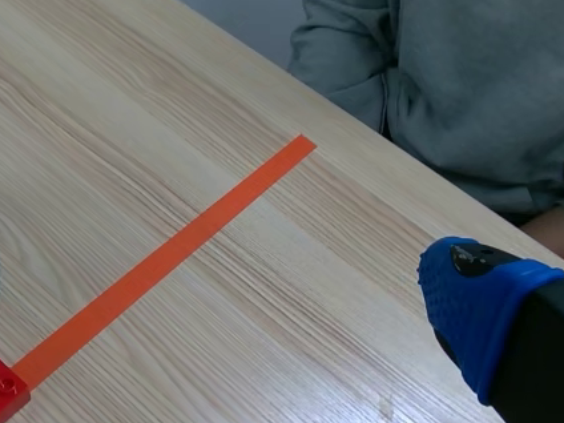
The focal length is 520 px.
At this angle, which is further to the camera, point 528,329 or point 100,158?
point 100,158

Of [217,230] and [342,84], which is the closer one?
[217,230]

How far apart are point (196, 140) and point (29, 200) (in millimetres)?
145

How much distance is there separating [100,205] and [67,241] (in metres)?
0.04

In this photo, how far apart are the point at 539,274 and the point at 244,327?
0.28 metres

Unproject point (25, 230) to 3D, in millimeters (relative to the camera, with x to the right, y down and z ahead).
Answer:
(-181, 14, 358)

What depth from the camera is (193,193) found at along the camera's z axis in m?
0.41

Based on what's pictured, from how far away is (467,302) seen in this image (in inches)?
3.89

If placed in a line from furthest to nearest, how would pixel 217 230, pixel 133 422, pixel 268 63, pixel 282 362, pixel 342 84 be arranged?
pixel 342 84
pixel 268 63
pixel 217 230
pixel 282 362
pixel 133 422

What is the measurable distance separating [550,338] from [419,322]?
0.33 m

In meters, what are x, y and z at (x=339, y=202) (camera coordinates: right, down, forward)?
(0.049, -0.007, 0.447)

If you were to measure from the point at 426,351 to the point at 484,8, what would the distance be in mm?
364

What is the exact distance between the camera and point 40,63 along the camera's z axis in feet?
1.52

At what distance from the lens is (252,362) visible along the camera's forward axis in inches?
13.38

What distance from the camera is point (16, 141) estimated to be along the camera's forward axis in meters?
0.40

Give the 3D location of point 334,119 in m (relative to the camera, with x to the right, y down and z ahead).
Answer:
(0.050, -0.088, 0.510)

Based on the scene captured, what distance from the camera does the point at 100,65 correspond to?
1.574ft

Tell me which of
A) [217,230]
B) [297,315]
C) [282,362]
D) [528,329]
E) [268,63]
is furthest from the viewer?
[268,63]

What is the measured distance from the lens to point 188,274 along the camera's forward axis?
36.8 cm

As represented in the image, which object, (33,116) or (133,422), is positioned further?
(33,116)

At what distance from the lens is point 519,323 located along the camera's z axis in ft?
0.29

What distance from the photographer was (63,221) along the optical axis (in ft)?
1.21
